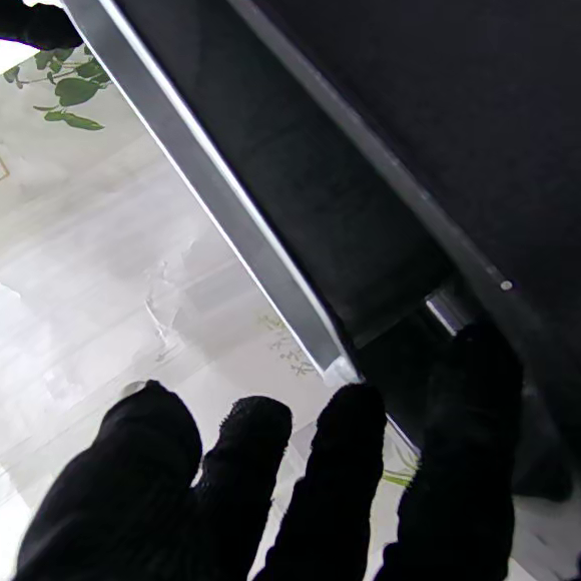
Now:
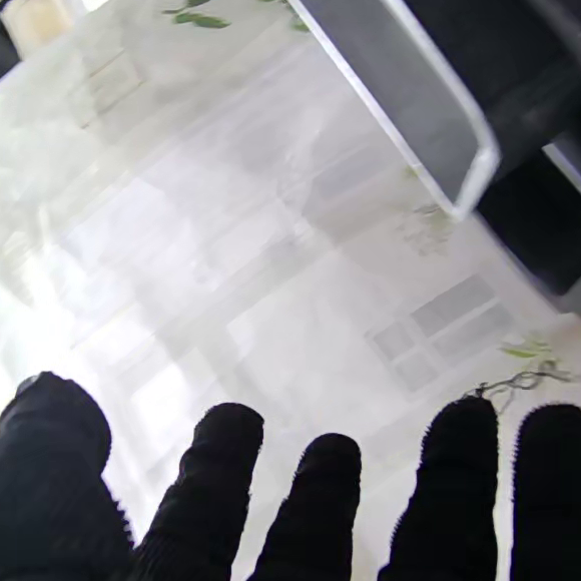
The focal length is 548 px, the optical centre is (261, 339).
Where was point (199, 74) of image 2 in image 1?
[69, 173]
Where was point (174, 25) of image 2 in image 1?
[45, 122]
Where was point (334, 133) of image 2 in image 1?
[209, 244]
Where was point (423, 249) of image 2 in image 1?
[299, 368]
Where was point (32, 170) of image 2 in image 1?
out of view
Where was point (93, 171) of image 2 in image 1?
out of view
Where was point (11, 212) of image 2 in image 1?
out of view
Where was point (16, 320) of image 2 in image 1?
out of view
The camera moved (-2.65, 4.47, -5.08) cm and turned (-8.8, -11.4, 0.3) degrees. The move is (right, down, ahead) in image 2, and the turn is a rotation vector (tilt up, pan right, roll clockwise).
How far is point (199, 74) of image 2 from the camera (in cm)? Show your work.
Match in image 1: (69, 173)
Lens distortion: small
Corrected for the turn = (69, 173) rotated by (8.8, 11.4, -0.3) degrees = (176, 87)
Parallax in x = 176 - 199 = -23 px
Pixels from centre = 176 - 261 = -85 px
Depth = (focal length * move right - pixels from centre * move ahead) / parallax = (548 * (-2.65) - (-85) * (-5.08)) / (-23) = (-1452.2 - 431.8) / (-23) = -1884 / (-23) = 81.9 cm
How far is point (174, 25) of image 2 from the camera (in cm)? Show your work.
Match in image 1: (45, 122)
Lens distortion: small
Corrected for the turn = (45, 122) rotated by (8.8, 11.4, -0.3) degrees = (151, 35)
Parallax in x = 151 - 174 = -23 px
Pixels from centre = 151 - 261 = -110 px
Depth = (focal length * move right - pixels from centre * move ahead) / parallax = (548 * (-2.65) - (-110) * (-5.08)) / (-23) = (-1452.2 - 558.8) / (-23) = -2011 / (-23) = 87.4 cm
